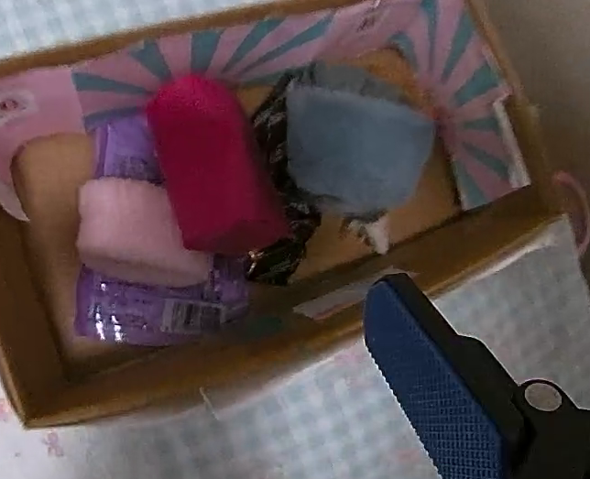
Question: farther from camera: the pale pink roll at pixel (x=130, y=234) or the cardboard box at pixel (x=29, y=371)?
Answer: The pale pink roll, it's more distant.

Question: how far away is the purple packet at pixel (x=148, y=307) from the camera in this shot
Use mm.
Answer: It's 321 millimeters away.

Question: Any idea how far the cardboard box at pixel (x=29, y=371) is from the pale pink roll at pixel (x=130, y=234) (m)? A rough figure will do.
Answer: Roughly 0.09 meters in a straight line.

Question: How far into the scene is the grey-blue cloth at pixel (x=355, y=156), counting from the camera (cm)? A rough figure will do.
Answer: Depth: 28 centimeters.

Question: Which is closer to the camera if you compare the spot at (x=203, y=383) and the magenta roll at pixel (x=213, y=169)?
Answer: The spot at (x=203, y=383), by the look of it.

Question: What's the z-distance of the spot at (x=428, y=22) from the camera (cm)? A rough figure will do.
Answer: The camera is 35 centimeters from the spot at (x=428, y=22).

